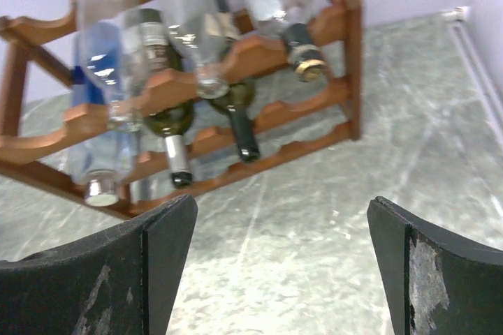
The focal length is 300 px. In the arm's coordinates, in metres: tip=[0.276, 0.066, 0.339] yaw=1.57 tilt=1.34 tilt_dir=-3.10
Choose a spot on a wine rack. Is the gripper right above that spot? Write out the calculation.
Wine rack: at (19, 151)
Spot straight below the gripper: (333, 278)
Gap right in the picture ≈ -0.309 m
Gap up in the picture ≈ 0.107 m
Picture right, in the arm's axes = (cos(yaw), sin(yaw)) = (cos(1.57), sin(1.57)) = (0.001, 1.000)
Picture up, in the arm's axes = (-sin(yaw), cos(yaw)) = (-1.000, 0.001)
Move = gap right * picture right + gap up * picture up = -0.309 * (0.001, 1.000) + 0.107 * (-1.000, 0.001) = (-0.107, -0.309) m
Target = tip + move = (0.276, 0.066) + (-0.107, -0.309) = (0.169, -0.243) m
Length of the move = sqrt((-0.107)^2 + (-0.309)^2) = 0.327 m
Lined up (within 0.02 m)? 0.327 >= 0.02, so no
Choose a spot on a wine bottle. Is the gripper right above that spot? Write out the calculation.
Wine bottle: at (101, 157)
Spot straight below the gripper: (333, 278)
Gap right in the picture ≈ -0.261 m
Gap up in the picture ≈ 0.125 m
Picture right, in the arm's axes = (cos(yaw), sin(yaw)) = (cos(1.57), sin(1.57)) = (0.001, 1.000)
Picture up, in the arm's axes = (-sin(yaw), cos(yaw)) = (-1.000, 0.001)
Move = gap right * picture right + gap up * picture up = -0.261 * (0.001, 1.000) + 0.125 * (-1.000, 0.001) = (-0.125, -0.261) m
Target = tip + move = (0.276, 0.066) + (-0.125, -0.261) = (0.151, -0.195) m
Length of the move = sqrt((-0.125)^2 + (-0.261)^2) = 0.289 m
Lined up (within 0.02 m)? 0.289 >= 0.02, so no
